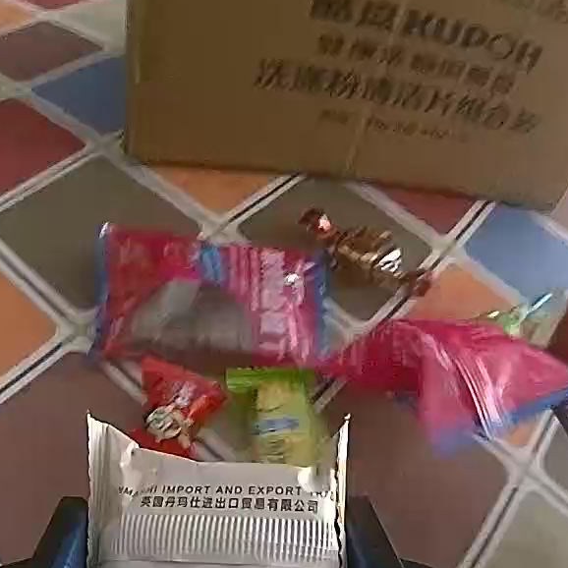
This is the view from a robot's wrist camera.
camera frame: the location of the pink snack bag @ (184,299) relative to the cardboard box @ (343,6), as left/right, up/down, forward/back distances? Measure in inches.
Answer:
left: 2.3, then down: 4.4, then forward: 0.3
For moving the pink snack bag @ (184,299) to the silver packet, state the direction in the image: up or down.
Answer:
down
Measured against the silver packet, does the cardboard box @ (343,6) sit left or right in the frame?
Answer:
right
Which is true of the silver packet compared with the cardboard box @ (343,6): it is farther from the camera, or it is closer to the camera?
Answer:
closer
